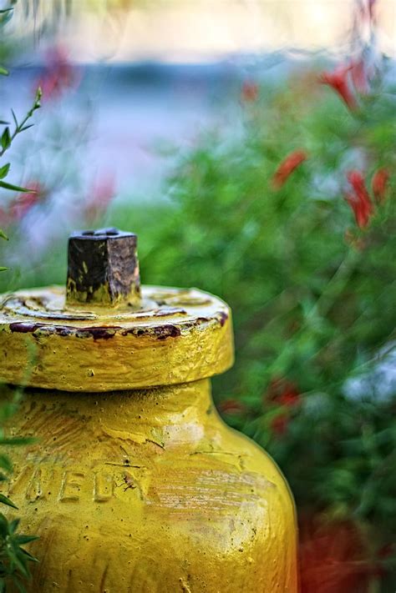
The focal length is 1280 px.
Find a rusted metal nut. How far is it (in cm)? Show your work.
Location: (103, 268)
Endpoints: (93, 230), (113, 305)
Size in the image = √((113 - 93)² + (305 - 230)²) = 78 px
Real size ≈ 4.3 cm
Depth = focal length · real size / size in the image = 1280 · 4.3 / 78 = 70.6 cm
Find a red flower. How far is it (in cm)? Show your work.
Location: (359, 198)
Endpoints: (353, 171), (364, 226)
Size in the image = √((364 - 353)² + (226 - 171)²) = 56 px
Real size ≈ 4.0 cm
Depth = focal length · real size / size in the image = 1280 · 4.0 / 56 = 91.4 cm
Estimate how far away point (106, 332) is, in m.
0.660
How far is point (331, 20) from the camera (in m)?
1.055
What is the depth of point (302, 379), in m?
0.923
